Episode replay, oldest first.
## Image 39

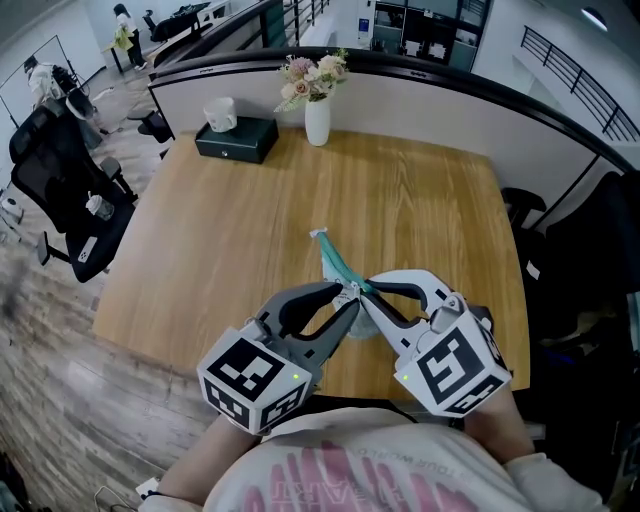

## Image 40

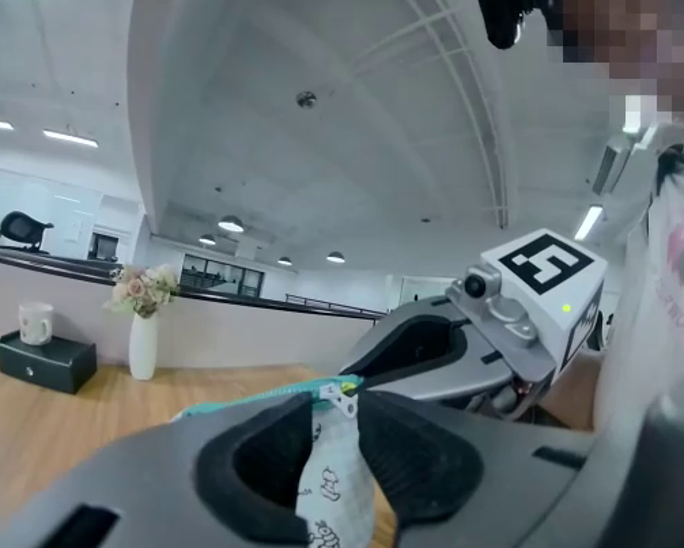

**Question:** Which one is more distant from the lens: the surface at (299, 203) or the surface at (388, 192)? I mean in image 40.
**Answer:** The surface at (299, 203)

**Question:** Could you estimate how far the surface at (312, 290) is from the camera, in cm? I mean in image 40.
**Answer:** 618 cm

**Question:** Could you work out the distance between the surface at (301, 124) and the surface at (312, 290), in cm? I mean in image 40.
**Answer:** 448 cm

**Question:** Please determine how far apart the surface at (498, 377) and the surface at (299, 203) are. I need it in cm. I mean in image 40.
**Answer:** 499 cm

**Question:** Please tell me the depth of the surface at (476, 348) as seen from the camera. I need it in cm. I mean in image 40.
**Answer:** 11 cm

